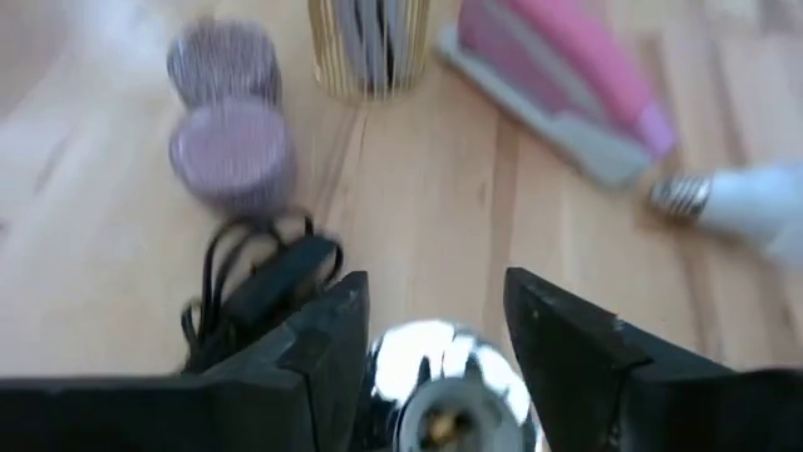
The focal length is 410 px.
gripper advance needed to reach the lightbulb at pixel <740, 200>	122 millimetres
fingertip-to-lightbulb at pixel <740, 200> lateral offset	178 millimetres right
